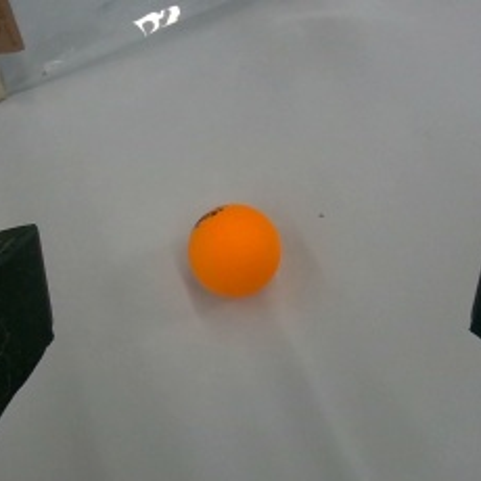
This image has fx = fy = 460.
Q1. I'm curious how wide the orange ball at (235, 249) is. (in centimetres)
A1. The orange ball at (235, 249): about 3.7cm.

Q2. How far away does the orange ball at (235, 249) sit from the point where this was shot, in centimetres?
A2. Estimated at 18.0cm.

